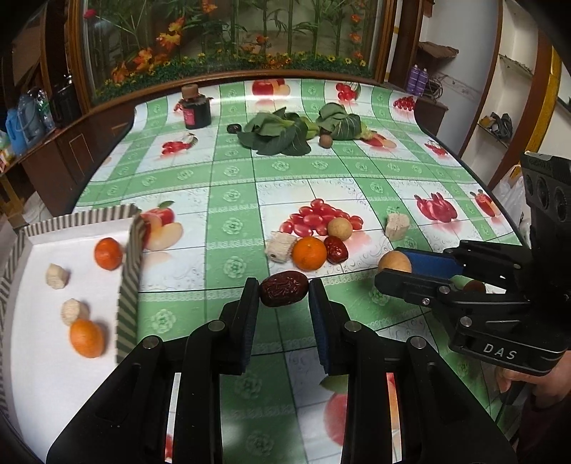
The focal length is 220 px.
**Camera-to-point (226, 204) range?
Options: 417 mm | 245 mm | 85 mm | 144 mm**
245 mm

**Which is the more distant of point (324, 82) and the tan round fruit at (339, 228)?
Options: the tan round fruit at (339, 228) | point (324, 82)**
point (324, 82)

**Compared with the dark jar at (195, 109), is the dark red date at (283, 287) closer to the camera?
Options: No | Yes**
Yes

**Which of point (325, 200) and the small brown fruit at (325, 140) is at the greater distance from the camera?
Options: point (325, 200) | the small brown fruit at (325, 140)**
the small brown fruit at (325, 140)

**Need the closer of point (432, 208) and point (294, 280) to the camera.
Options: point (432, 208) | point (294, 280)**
point (294, 280)

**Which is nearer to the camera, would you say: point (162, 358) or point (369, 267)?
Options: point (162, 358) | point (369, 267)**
point (162, 358)

